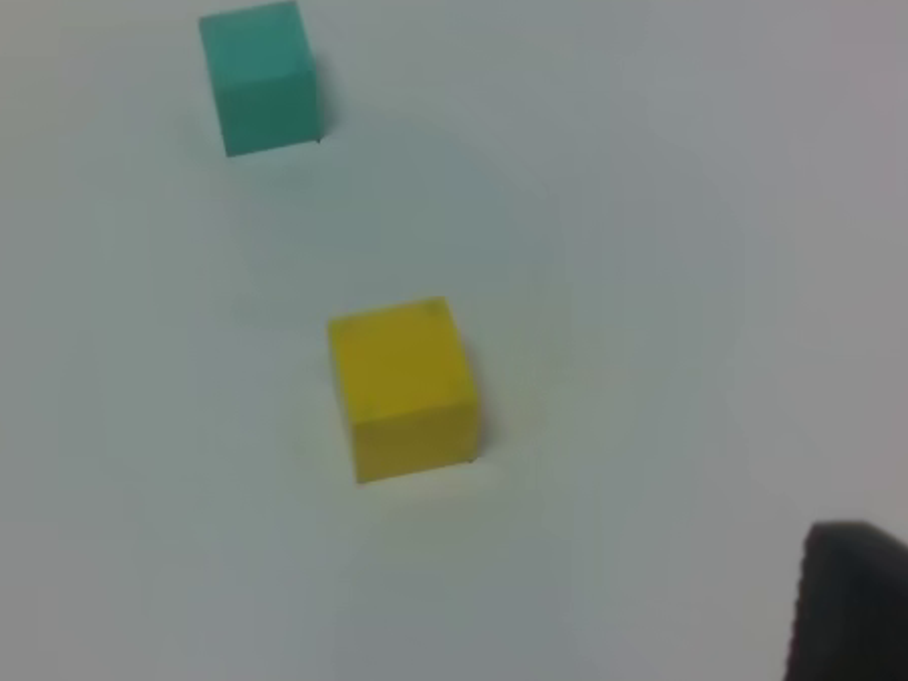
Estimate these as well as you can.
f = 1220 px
Edge to edge, the yellow cube seen at (411, 405) spans 0.040 m.
The estimated width of the teal cube seen at (256, 45) is 0.039 m.
The yellow cube seen at (411, 405) and the teal cube seen at (256, 45) are 0.173 m apart.
